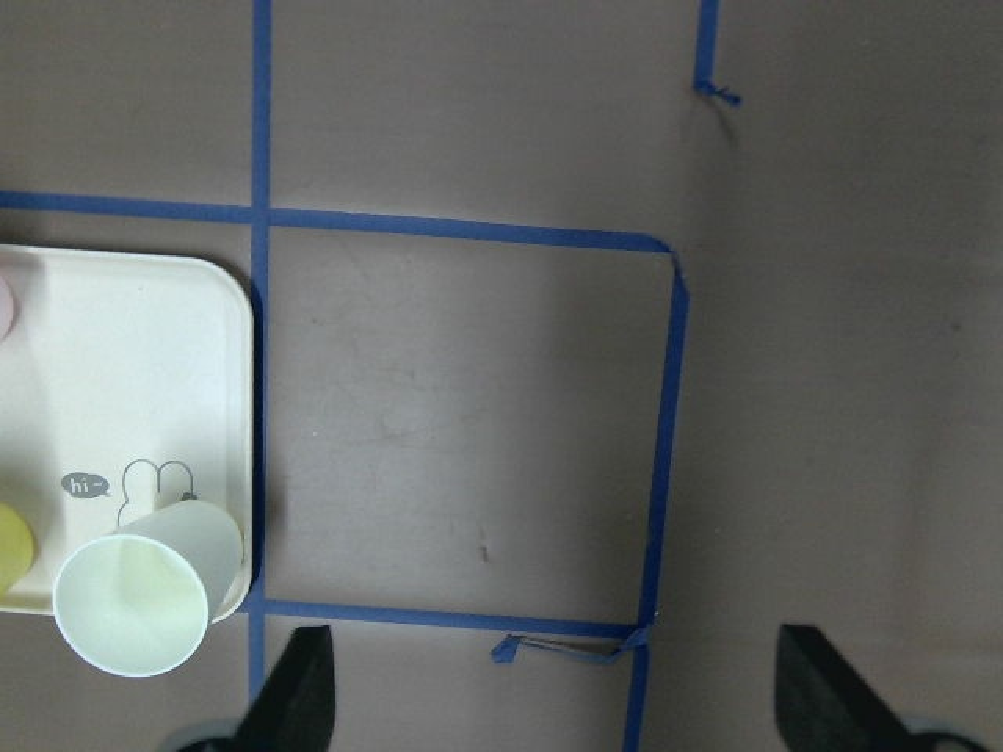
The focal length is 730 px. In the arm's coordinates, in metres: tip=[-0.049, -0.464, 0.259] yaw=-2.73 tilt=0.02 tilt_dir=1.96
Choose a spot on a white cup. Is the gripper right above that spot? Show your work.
White cup: pixel (141, 591)
Going straight down, the gripper lands at: (530, 418)
Offset right in the image ~ -0.228 m
Offset up in the image ~ -0.094 m
Image right, in the arm's axes = (cos(yaw), sin(yaw)) = (cos(-2.73), sin(-2.73)) = (-0.916, -0.400)
Image up, in the arm's axes = (-sin(yaw), cos(yaw)) = (0.400, -0.916)
Move = offset right * image right + offset up * image up = -0.228 * (-0.916, -0.400) + (-0.094) * (0.400, -0.916) = (0.171, 0.177) m
New position = tip + move = (-0.049, -0.464) + (0.171, 0.177) = (0.122, -0.287) m
Distance to move = sqrt(0.171**2 + 0.177**2) = 0.246 m
Lined up (within 0.02 m)? 0.246 >= 0.02, so no
